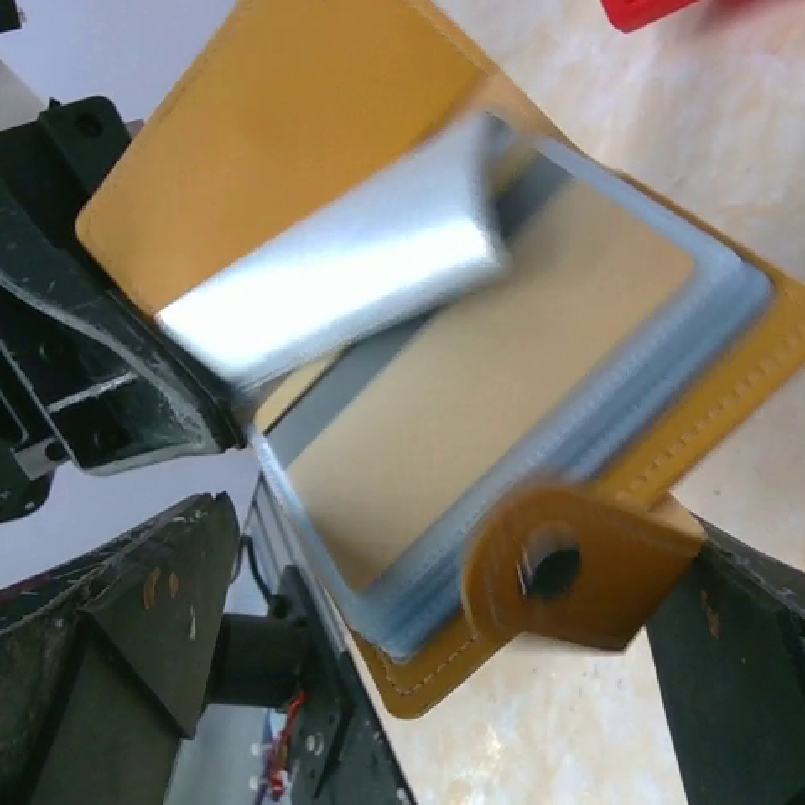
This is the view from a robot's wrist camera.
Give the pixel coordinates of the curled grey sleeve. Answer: (324, 294)
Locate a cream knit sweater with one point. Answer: No cream knit sweater in view.
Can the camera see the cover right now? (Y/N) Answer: Y.
